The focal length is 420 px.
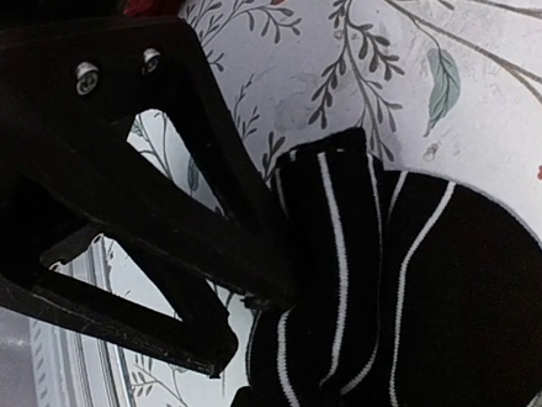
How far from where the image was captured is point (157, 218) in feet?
0.25

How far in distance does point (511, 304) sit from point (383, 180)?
0.05 meters

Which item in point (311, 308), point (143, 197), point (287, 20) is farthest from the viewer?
point (287, 20)

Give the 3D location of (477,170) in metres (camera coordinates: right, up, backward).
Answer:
(0.050, 0.008, -0.093)

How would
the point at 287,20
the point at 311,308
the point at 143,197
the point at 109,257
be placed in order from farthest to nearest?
the point at 109,257, the point at 287,20, the point at 311,308, the point at 143,197

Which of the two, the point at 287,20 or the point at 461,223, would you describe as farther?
the point at 287,20

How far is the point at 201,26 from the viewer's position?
20.4cm

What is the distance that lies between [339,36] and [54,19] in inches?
3.64

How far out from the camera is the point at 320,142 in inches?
4.68

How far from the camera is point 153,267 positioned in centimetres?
12.2

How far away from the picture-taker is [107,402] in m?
0.18

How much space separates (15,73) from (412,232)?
0.09 meters

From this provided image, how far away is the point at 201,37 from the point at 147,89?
0.11 meters

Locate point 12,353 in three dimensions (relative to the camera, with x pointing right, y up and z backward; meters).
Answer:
(-0.223, -0.130, -0.301)

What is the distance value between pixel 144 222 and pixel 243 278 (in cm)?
2.3

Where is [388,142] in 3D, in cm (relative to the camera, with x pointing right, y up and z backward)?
(3.3, 1.7, -11.2)

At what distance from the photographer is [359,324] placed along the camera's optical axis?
95 millimetres

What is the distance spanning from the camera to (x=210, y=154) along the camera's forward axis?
103mm

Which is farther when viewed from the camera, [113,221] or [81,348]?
[81,348]

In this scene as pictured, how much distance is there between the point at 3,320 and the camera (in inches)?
13.56

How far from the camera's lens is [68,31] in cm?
7.4

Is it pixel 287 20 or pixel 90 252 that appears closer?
pixel 287 20

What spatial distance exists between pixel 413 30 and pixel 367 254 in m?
0.07
